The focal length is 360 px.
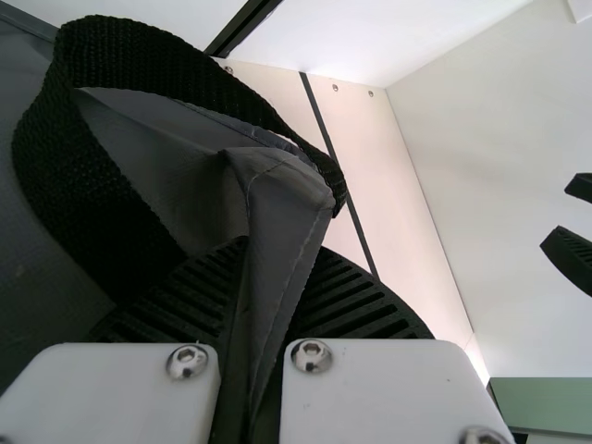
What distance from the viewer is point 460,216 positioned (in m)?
0.798

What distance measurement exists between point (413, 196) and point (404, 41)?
1.055 ft

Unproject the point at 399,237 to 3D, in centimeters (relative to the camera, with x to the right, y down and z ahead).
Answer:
(20.1, 4.1, 70.4)

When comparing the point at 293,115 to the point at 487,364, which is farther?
the point at 487,364

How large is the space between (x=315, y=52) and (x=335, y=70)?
104 mm

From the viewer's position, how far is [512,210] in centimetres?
72.8

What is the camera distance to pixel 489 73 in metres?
0.698

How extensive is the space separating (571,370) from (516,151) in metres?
0.464

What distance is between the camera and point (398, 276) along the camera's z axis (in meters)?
0.664

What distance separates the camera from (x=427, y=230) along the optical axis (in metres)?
0.805

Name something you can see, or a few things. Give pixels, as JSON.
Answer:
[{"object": "black handle", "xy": [112, 185]}]

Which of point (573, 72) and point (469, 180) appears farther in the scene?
point (469, 180)

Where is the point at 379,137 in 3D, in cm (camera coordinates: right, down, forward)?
(17.6, -16.6, 75.8)

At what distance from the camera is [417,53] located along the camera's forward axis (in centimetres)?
70.5

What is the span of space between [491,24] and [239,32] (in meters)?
0.519

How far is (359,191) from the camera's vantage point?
0.643m

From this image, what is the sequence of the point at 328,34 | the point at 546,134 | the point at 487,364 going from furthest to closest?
1. the point at 487,364
2. the point at 546,134
3. the point at 328,34

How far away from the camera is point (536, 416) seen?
1.745 meters
